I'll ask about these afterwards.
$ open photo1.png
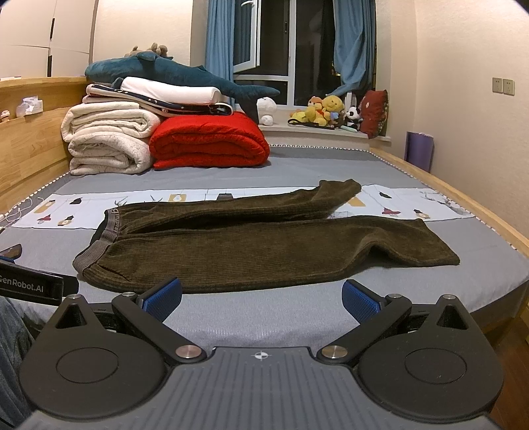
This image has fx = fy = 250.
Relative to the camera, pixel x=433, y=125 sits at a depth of 55.2 inches.
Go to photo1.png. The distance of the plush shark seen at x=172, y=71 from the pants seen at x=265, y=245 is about 46.7 inches.
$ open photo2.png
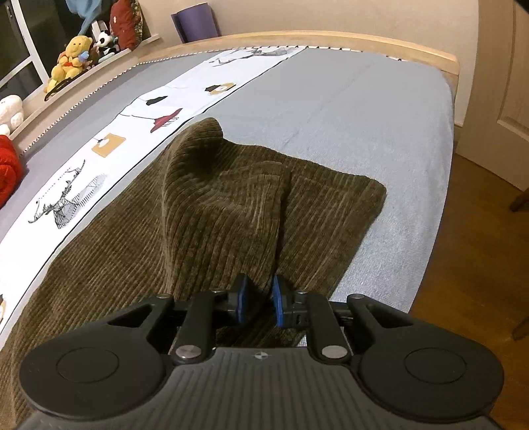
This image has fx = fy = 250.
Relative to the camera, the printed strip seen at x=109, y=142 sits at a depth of 17.4 inches.
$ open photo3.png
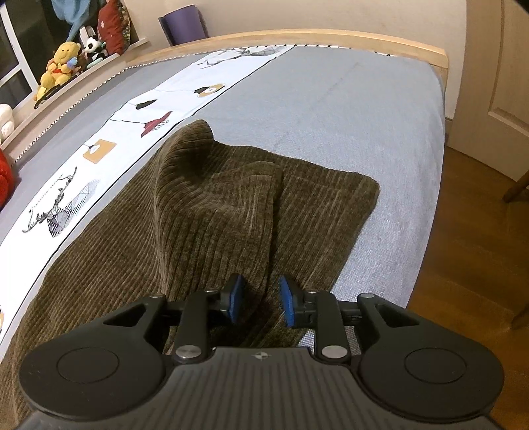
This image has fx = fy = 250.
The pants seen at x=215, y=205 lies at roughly 6.9 inches from the camera.
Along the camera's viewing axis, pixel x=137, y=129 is 16.8 inches out.
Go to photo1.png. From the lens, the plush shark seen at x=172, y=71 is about 45.0 inches away.
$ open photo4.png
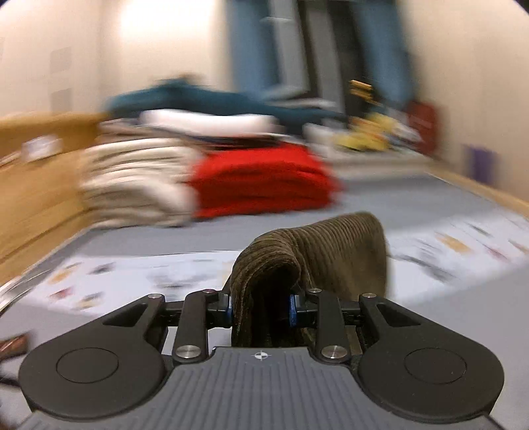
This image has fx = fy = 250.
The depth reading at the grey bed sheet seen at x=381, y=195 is 43.6 inches.
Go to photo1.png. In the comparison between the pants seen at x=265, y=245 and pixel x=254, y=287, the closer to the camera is pixel x=254, y=287.
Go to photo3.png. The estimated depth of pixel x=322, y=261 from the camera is 7.0 inches.
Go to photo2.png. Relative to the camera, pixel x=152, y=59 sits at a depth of 40.8 inches.
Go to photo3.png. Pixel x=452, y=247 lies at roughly 21.4 inches from the camera.
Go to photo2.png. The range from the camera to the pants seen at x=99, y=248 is 7.6 inches.
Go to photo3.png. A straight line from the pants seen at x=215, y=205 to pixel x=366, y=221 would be 4.8 inches long.
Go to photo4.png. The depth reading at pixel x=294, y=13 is 64.5 inches.
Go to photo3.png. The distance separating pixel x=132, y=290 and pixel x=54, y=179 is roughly 19.9 inches.
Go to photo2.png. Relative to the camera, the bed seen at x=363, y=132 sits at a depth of 10.7 inches.
